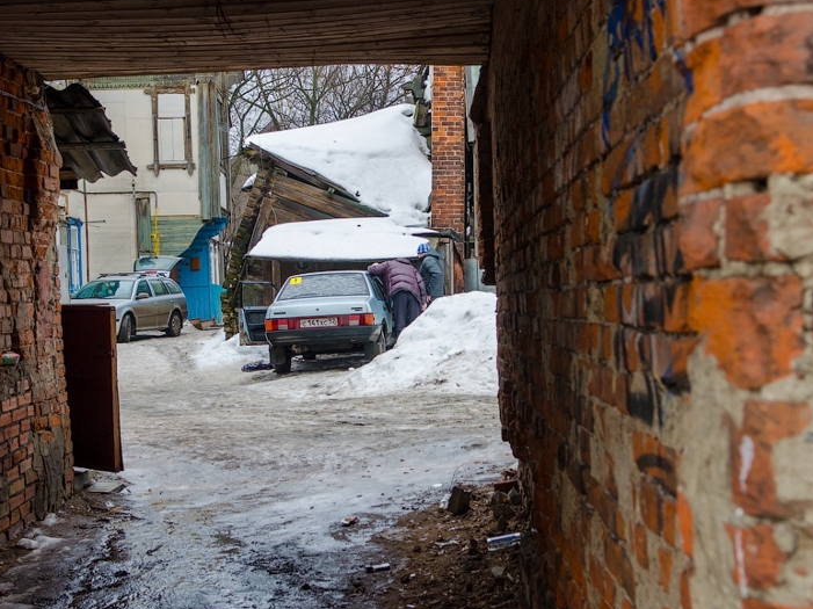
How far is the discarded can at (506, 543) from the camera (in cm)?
462.5
